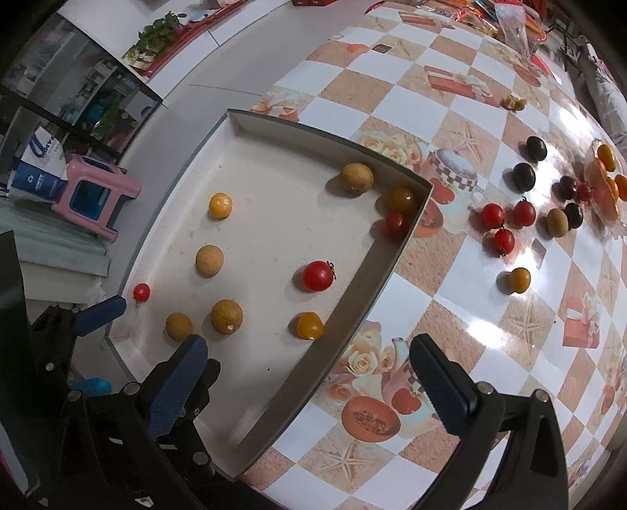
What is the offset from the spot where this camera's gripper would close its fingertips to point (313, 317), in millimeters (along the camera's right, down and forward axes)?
(3, -1, 45)

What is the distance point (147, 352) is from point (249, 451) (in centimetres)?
15.5

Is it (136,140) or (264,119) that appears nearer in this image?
(264,119)

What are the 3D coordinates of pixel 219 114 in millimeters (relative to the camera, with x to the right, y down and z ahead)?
(-452, -782, 990)

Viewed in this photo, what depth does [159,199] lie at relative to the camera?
995 mm

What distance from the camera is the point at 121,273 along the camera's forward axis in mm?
1006

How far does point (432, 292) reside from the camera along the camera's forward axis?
0.561 feet

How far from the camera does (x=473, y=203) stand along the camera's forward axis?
170mm

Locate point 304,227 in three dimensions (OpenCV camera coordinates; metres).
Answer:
(-0.003, -0.034, 0.197)

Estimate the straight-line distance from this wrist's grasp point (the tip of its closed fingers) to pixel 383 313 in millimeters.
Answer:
75

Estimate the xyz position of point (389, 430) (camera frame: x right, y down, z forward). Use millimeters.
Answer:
(69, 137, 161)

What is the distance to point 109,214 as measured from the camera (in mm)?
980

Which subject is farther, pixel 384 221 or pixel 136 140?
pixel 136 140

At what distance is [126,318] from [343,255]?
0.253 meters

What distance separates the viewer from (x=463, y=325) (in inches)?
6.32

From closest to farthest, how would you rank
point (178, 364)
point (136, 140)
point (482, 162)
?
point (178, 364) → point (482, 162) → point (136, 140)

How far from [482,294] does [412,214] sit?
90 millimetres

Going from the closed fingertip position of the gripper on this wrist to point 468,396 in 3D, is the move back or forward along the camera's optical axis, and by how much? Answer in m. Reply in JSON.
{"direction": "back", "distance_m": 0.073}

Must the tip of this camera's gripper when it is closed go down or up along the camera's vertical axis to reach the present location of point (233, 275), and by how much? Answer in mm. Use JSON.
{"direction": "up", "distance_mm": 30}

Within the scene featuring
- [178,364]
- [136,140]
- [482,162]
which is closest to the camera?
[178,364]

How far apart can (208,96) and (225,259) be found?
1375 millimetres

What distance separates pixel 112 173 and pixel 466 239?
1.505 metres

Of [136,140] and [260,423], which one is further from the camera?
[136,140]

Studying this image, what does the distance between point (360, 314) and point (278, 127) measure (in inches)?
7.01

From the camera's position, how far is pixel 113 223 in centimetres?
106.5

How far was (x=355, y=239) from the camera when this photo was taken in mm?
187

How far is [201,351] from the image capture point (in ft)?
0.304
